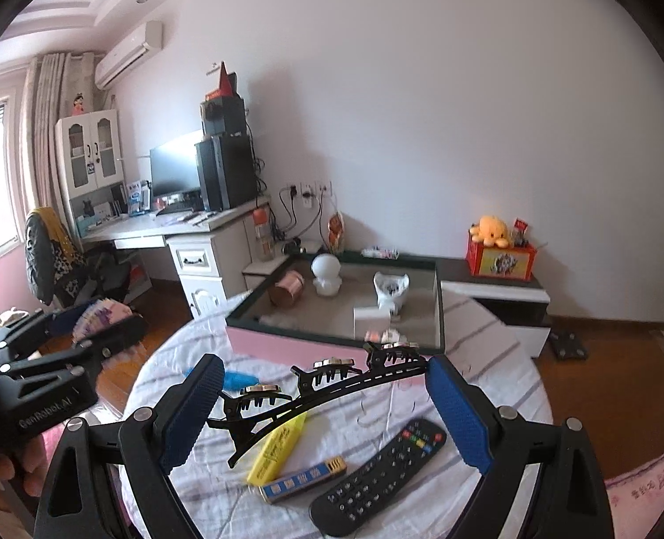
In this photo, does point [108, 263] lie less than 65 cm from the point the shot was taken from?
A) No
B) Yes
A)
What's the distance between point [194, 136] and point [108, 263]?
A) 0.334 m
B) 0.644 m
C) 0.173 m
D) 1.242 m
D)
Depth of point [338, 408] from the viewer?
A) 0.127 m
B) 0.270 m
B)
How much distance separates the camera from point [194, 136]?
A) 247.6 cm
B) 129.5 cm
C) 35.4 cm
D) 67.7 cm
B)
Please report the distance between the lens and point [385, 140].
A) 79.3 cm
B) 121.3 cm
B)
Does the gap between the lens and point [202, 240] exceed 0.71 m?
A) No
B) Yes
B)
